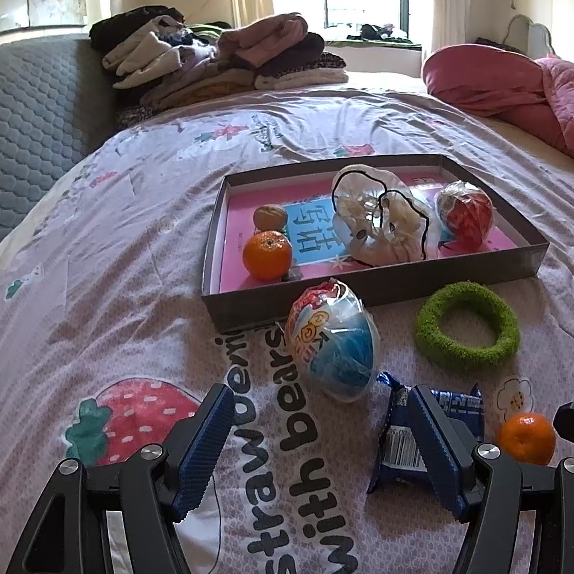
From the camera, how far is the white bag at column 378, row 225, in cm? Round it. 25 centimetres.
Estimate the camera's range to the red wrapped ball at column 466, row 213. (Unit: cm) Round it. 25 centimetres.
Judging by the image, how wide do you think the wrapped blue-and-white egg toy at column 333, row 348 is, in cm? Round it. 4 centimetres.
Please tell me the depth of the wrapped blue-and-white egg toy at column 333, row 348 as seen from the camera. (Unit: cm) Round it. 15 centimetres.
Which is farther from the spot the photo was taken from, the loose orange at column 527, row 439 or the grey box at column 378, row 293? The grey box.
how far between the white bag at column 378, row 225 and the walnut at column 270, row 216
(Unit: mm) 105 millimetres.
